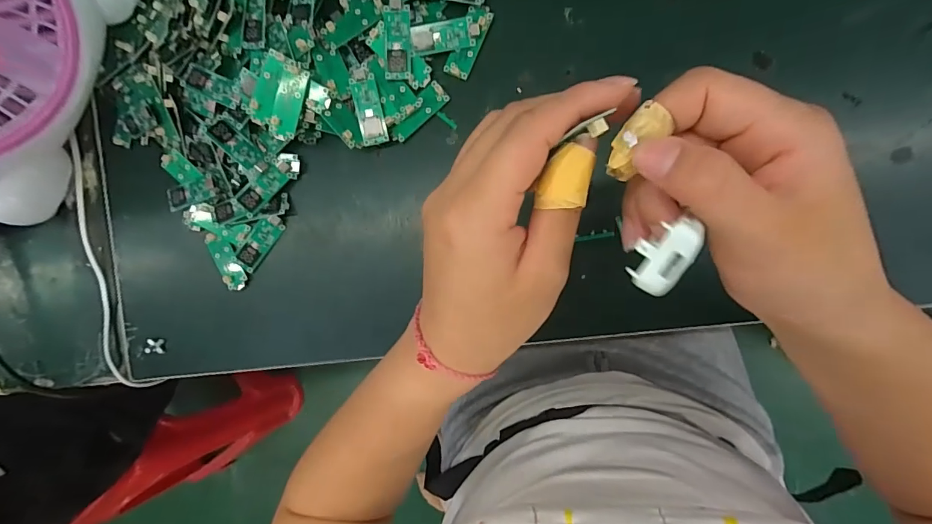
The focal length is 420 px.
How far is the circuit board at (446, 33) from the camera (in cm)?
29.7
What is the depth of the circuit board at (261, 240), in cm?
33.5
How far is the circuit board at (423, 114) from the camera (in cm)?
30.8
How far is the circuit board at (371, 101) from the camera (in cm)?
30.6
